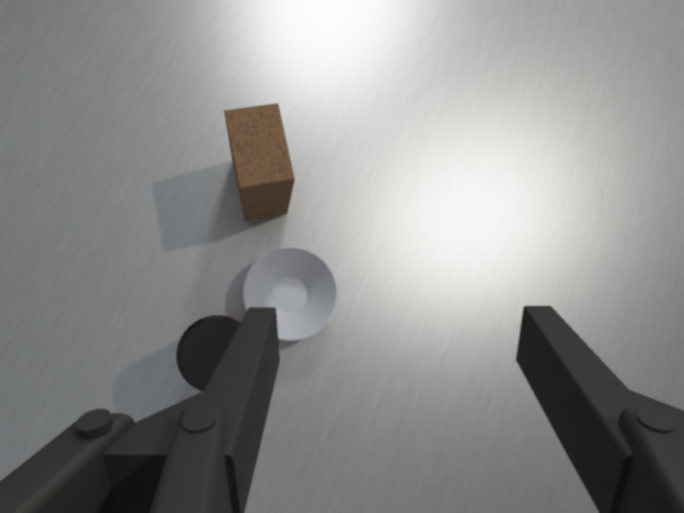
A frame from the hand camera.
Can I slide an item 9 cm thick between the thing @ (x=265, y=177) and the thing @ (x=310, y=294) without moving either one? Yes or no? no
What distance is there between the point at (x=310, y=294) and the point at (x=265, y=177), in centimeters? 17 cm
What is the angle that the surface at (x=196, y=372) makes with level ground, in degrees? 0 degrees
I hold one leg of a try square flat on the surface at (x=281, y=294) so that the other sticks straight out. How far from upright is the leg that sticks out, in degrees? 0 degrees
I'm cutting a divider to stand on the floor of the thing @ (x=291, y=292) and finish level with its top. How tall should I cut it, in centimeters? 3 cm
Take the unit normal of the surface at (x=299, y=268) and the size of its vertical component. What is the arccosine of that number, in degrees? 46 degrees
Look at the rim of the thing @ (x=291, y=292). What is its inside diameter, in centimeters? 10 cm
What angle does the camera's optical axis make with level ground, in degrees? 77 degrees
